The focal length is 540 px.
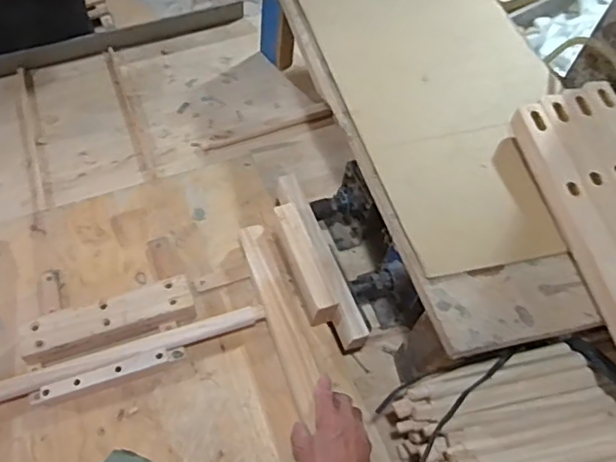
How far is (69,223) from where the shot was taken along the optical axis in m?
0.861

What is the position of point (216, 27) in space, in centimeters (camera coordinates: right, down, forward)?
(-21.4, -46.2, 123.7)

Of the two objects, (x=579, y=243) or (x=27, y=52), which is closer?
(x=579, y=243)

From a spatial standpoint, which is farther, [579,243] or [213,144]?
[213,144]

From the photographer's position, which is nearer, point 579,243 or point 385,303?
point 579,243

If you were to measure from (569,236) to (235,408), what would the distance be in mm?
475

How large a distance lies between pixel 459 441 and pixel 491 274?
20.3 centimetres

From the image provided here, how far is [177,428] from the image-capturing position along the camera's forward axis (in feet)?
2.306

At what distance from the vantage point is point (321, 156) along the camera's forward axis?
3.369 feet

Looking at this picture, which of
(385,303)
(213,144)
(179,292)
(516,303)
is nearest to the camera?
(516,303)

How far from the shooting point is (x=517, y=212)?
747mm

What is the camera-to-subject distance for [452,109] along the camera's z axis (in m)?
0.842

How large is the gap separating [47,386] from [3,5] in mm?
796

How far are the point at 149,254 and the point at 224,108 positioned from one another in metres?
0.379

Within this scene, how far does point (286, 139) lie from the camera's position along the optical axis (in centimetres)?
104.3

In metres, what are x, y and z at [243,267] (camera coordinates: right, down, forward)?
(-0.104, 0.058, 0.837)

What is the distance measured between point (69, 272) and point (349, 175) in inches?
18.92

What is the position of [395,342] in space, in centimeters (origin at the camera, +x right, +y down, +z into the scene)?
(12.8, 17.2, 85.1)

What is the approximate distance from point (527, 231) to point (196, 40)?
2.721 ft

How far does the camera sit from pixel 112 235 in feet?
2.797

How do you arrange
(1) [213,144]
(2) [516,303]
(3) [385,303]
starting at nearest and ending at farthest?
(2) [516,303], (3) [385,303], (1) [213,144]

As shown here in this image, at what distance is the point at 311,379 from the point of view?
2.361 feet

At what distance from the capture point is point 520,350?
73.2 centimetres
